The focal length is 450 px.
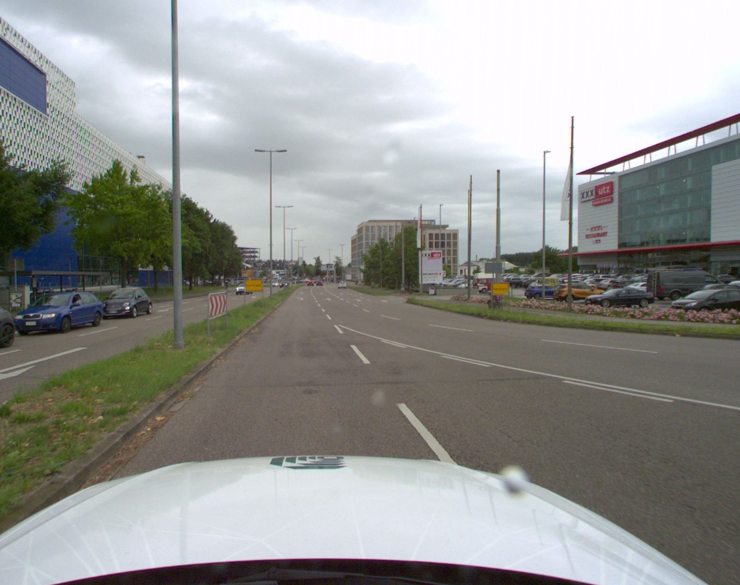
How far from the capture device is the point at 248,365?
8483mm

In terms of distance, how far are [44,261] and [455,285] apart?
194 ft

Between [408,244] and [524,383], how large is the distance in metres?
65.0

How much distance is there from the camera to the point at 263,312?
816 inches

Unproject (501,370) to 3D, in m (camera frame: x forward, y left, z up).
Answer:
(8.72, -2.31, -1.40)

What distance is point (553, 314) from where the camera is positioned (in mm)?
25122

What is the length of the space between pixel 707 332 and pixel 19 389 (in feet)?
57.9

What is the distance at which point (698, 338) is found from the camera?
14.8 metres

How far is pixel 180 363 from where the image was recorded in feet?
24.6

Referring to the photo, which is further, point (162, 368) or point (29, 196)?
point (29, 196)

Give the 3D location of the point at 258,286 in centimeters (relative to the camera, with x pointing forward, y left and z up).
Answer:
(2343, 609, 32)

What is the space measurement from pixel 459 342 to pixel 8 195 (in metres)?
21.9

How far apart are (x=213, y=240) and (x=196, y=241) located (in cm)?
1660

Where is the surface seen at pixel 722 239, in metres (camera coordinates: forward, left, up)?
(90.63, -61.10, 9.43)

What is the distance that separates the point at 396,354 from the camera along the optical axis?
34.4ft

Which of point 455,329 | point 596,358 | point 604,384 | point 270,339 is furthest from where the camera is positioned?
point 455,329

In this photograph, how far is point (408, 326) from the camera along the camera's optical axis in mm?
18458

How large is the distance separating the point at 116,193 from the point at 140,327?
34219 mm

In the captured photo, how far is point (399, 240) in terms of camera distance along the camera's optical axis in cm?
6934

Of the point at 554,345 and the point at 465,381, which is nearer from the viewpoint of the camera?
the point at 465,381

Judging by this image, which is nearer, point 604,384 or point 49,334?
point 604,384

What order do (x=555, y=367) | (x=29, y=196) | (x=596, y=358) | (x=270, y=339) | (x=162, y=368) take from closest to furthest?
(x=162, y=368) → (x=555, y=367) → (x=596, y=358) → (x=270, y=339) → (x=29, y=196)

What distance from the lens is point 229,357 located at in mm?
9345
